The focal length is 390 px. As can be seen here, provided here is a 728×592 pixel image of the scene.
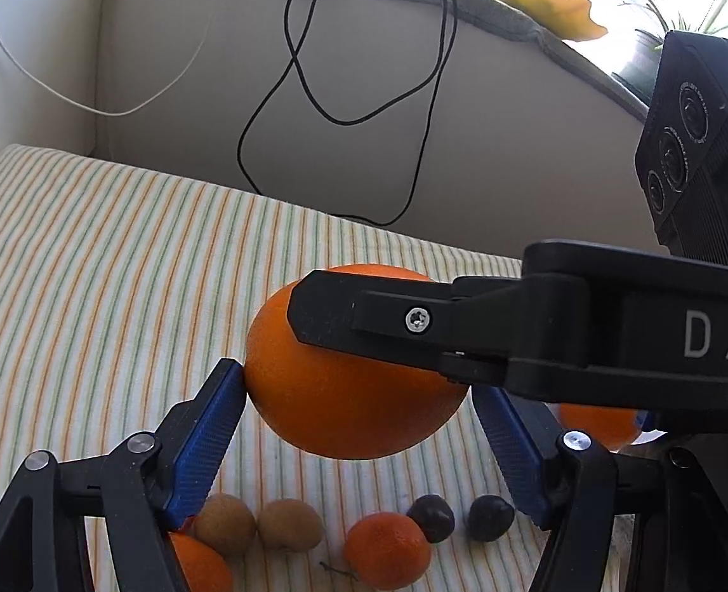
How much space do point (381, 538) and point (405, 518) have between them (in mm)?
14

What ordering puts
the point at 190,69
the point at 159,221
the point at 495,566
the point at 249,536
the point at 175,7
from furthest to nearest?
the point at 190,69 → the point at 175,7 → the point at 159,221 → the point at 495,566 → the point at 249,536

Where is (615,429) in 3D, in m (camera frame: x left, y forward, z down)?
(-0.143, 0.180, 0.079)

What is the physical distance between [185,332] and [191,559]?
0.379 feet

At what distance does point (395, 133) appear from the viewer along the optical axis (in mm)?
424

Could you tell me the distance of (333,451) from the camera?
10.8cm

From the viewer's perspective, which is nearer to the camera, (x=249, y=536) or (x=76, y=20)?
(x=249, y=536)

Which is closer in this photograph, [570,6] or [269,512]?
[269,512]

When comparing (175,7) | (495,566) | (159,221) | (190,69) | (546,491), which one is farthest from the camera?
(190,69)

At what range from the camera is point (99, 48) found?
0.957 feet

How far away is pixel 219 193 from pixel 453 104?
29.1 centimetres

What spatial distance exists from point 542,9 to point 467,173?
236 millimetres

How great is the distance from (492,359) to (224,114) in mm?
421

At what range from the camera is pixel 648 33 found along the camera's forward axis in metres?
0.38

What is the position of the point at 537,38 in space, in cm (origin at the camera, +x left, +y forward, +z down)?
(-19.3, 32.7, -27.7)

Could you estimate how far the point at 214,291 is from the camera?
0.21 m

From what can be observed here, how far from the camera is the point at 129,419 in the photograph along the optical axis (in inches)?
5.82

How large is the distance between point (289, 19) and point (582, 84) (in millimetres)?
354

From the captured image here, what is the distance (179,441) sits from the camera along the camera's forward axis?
0.08m

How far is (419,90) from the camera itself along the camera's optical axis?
0.38 metres

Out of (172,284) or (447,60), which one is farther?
(447,60)

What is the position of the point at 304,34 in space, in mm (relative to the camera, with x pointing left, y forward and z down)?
(53, 287, -231)

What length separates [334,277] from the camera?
9.2 centimetres
